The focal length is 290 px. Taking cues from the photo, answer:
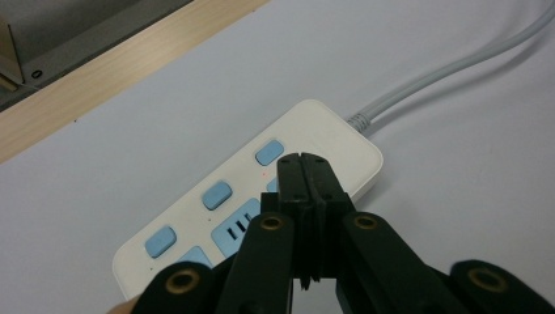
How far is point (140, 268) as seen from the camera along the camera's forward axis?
16.3 centimetres

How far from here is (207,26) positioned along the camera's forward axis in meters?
0.327

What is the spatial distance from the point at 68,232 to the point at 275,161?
6.69 inches

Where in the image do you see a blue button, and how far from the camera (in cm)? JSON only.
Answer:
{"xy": [270, 151], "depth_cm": 18.4}

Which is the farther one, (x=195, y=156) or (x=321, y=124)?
(x=195, y=156)

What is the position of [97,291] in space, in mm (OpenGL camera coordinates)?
(-123, -91, -192)

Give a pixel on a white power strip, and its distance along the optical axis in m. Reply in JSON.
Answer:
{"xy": [327, 135], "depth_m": 0.184}

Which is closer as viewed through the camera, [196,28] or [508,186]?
[508,186]

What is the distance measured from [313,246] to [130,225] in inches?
6.91

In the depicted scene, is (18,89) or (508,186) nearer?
(508,186)

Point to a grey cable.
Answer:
(450, 72)

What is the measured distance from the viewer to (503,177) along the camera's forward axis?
188 mm

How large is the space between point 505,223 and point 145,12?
177.3 centimetres

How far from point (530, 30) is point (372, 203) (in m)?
0.206

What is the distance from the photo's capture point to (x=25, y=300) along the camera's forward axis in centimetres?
19.6

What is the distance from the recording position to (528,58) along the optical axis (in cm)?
22.5

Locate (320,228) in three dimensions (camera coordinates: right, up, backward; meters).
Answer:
(0.012, -0.020, -0.079)

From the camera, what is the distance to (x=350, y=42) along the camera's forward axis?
0.258 metres

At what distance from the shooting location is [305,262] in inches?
3.21

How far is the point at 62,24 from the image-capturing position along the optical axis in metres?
1.558
